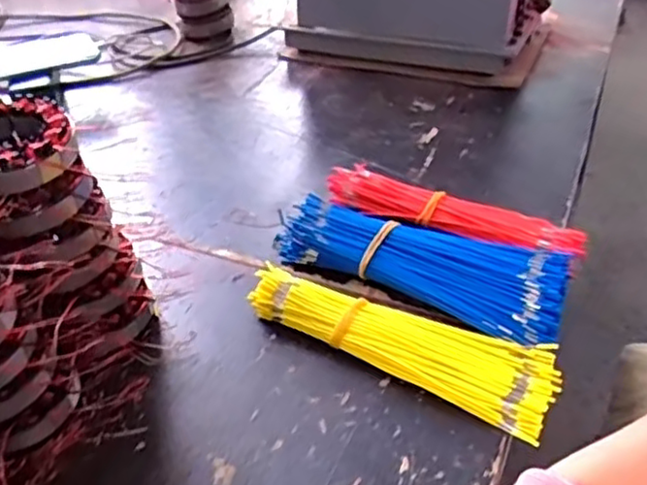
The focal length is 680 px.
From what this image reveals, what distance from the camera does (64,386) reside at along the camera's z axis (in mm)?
473

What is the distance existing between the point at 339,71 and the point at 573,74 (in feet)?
1.024

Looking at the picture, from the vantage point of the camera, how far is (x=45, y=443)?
470 mm

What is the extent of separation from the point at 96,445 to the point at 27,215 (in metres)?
0.166

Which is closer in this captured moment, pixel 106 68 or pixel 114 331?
pixel 114 331

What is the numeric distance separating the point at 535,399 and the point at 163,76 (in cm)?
70.7

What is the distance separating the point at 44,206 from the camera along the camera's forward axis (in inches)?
17.39

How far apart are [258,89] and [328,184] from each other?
284mm

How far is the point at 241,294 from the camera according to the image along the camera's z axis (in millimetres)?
584

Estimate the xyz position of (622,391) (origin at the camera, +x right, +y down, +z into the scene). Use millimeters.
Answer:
(266, 132, 617)

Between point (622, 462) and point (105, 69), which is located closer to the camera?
point (622, 462)

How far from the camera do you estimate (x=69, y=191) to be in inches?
17.76

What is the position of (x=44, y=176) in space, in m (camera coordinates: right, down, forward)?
(-0.175, -0.042, 0.422)

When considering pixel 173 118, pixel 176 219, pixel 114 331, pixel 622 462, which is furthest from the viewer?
pixel 173 118

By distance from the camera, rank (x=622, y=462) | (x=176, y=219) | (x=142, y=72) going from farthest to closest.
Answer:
1. (x=142, y=72)
2. (x=176, y=219)
3. (x=622, y=462)

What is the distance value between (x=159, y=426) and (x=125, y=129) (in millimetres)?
465

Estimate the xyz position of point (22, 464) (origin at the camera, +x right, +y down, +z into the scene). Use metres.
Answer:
(-0.205, 0.151, 0.459)

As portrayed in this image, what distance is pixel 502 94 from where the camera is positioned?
0.859 meters

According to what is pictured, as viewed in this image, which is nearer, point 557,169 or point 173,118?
point 557,169

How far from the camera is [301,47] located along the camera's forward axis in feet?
3.149

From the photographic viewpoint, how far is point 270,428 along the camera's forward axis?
0.477 meters

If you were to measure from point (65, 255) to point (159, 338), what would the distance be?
0.120 meters

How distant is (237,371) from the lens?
1.705ft
